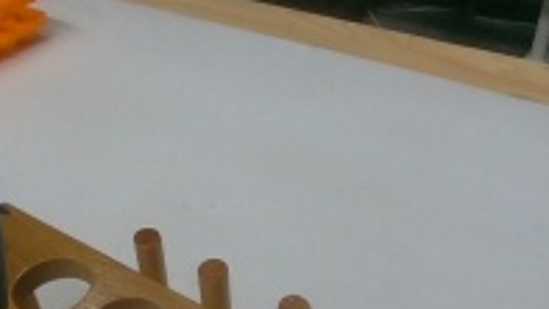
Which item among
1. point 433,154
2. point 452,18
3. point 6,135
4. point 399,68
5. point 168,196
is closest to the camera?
point 168,196

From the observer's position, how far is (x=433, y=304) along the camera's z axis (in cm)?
27.0

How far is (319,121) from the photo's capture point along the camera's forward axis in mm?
394

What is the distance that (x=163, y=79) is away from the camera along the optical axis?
0.444 meters

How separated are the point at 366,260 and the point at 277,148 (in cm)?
10.4

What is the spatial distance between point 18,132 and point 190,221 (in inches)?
6.09

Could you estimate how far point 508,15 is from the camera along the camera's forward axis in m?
2.039

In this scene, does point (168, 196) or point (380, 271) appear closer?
point (380, 271)

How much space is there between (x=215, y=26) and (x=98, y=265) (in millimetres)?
370

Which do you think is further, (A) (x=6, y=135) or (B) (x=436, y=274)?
(A) (x=6, y=135)

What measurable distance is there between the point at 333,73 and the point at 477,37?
1.606 metres

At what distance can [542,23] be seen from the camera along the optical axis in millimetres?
1651

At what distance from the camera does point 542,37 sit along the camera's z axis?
1.669m

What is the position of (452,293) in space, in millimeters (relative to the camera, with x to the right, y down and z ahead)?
(79, 63, 275)

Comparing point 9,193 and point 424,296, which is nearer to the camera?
point 424,296

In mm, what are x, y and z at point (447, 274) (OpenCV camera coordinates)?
(79, 56, 285)

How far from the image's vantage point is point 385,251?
0.976 ft

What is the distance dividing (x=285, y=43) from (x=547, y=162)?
0.724 feet

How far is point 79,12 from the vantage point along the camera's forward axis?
1.814 ft

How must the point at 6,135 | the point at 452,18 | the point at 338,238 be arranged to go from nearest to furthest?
the point at 338,238 < the point at 6,135 < the point at 452,18

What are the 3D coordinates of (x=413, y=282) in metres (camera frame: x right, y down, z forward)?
(0.063, 0.059, 0.281)

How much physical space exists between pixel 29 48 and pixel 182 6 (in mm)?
165

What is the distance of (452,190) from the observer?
33.4 cm
